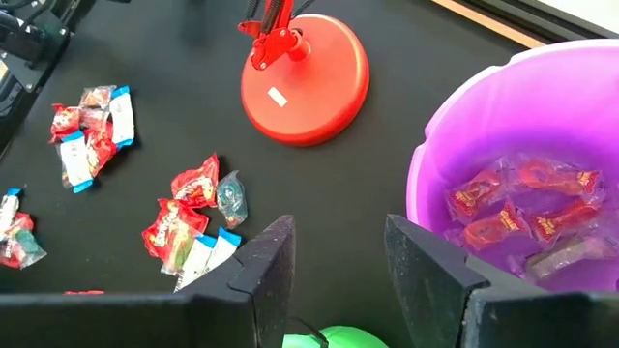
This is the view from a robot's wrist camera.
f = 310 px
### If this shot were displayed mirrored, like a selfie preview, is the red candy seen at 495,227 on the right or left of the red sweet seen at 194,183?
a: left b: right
a

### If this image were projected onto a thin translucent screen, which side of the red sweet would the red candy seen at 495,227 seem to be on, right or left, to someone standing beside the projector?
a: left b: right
b

